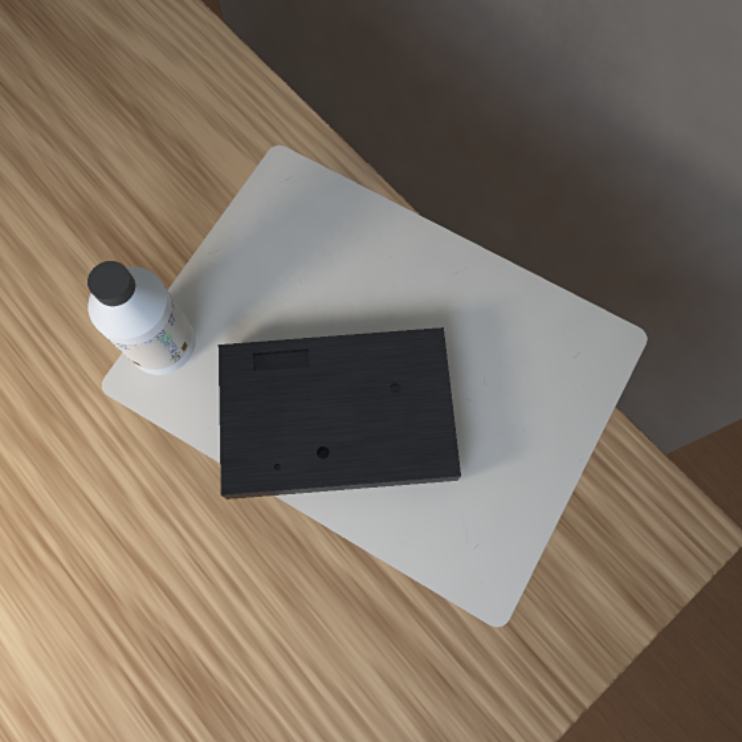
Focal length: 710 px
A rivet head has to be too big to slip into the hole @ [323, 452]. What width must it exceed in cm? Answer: 1.0
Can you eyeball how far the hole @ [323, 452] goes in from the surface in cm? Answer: 1.7
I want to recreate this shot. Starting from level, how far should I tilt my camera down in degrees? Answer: 73
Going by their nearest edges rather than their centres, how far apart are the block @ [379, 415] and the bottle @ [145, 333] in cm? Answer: 2.7
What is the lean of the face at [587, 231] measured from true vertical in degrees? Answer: 0
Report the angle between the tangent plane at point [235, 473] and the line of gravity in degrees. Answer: 90
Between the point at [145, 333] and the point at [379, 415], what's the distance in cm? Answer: 19.5
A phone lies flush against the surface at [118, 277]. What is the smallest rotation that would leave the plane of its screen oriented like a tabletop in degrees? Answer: 0
